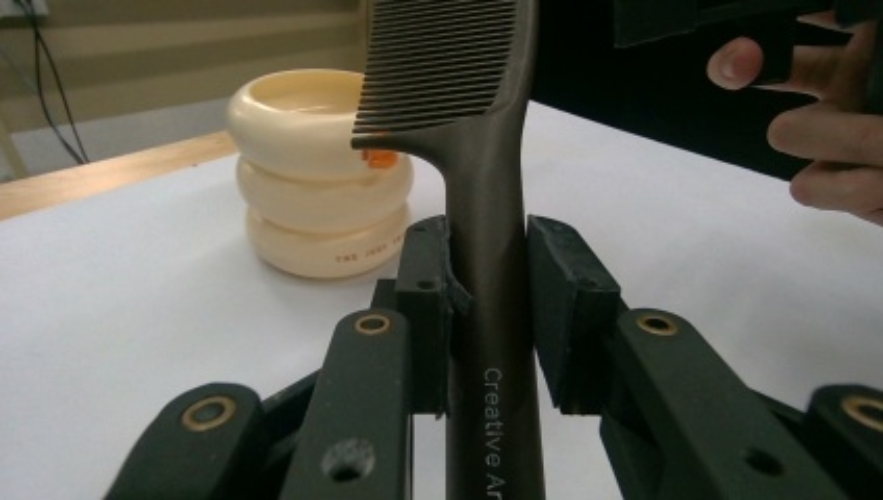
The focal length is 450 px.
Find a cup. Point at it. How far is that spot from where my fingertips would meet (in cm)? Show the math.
Where the fingertips would meet: at (481, 258), depth ≈ 11.2 cm
Cup: at (313, 198), depth ≈ 23.5 cm
Forward = object depth - fingertip depth = 23.5 - 11.2 = 12.3 cm
Right of the fingertips ≈ -7.6 cm
Down from the fingertips ≈ -2.9 cm
Total distance = sqrt(forward^2 + right^2 + down^2) = sqrt(12.3^2 + (-7.6)^2 + (-2.9)^2) = 14.7 cm
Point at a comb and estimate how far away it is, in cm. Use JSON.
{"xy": [484, 157], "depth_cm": 9.8}
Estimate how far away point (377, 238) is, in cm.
26.2
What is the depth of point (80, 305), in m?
0.24
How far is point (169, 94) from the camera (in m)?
1.35
